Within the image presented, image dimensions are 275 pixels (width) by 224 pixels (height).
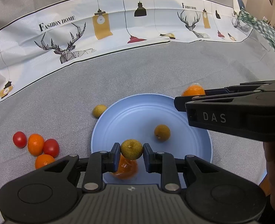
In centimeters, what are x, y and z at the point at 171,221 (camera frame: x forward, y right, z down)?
(3.8, 1.3, 4.1)

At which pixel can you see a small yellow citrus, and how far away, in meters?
[99, 110], 0.254 meters

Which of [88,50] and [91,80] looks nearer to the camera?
[91,80]

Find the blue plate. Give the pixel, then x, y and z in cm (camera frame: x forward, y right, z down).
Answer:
(118,122), at (24.7, -3.5, 1.9)

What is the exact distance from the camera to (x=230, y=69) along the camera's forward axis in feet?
1.34

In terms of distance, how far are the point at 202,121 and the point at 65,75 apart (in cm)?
34.8

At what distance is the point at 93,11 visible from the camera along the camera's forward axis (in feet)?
1.24

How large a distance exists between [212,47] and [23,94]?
2.441 ft

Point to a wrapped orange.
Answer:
(126, 170)

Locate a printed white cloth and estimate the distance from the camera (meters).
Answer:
(118, 32), 0.470 meters

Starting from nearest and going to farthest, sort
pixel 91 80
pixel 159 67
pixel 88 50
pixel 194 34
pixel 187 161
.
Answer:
pixel 187 161, pixel 91 80, pixel 159 67, pixel 88 50, pixel 194 34

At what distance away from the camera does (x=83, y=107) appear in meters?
0.27

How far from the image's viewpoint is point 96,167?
0.08 meters

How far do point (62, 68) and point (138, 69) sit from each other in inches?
8.73

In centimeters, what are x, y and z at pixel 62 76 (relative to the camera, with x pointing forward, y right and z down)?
(32.1, -20.2, -9.7)

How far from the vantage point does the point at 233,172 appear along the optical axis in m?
0.20

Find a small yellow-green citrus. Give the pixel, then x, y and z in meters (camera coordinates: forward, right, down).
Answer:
(131, 149), at (0.134, -0.006, 0.037)

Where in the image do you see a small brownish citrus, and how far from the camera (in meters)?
(162,132), 0.224 meters

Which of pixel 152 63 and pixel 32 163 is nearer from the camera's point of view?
pixel 32 163

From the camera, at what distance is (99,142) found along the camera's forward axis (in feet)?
0.70

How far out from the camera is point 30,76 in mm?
320

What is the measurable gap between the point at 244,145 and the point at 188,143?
0.497ft

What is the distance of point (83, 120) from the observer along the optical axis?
0.26 meters
